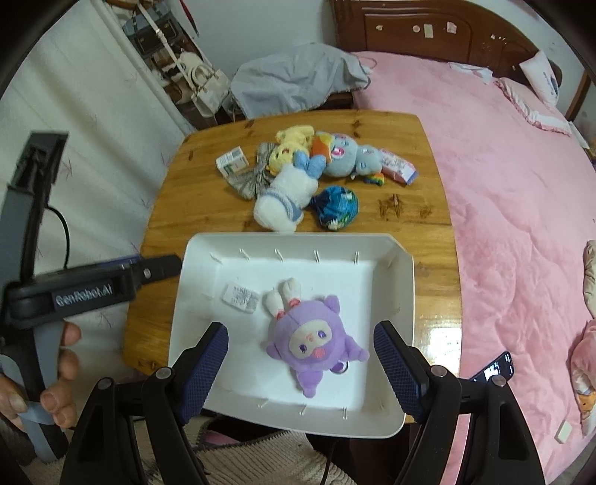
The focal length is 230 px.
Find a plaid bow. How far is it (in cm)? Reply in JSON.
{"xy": [250, 179], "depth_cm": 40.2}
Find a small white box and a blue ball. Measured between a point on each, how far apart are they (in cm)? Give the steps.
Small white box: pixel (240, 299), depth ~ 34.3 cm
Blue ball: pixel (336, 205), depth ~ 35.1 cm
Difference in the image plane ~ 20.9 cm
Depth difference = 35.1 - 34.3 = 0.8 cm
Straight-line distance = sqrt(difference in the image plane**2 + depth difference**2) = sqrt(20.9**2 + 0.8**2) = 20.9 cm
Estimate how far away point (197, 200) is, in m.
0.402
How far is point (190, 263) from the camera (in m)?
0.322
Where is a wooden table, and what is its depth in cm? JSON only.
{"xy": [193, 194], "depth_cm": 40.6}
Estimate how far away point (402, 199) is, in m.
0.379
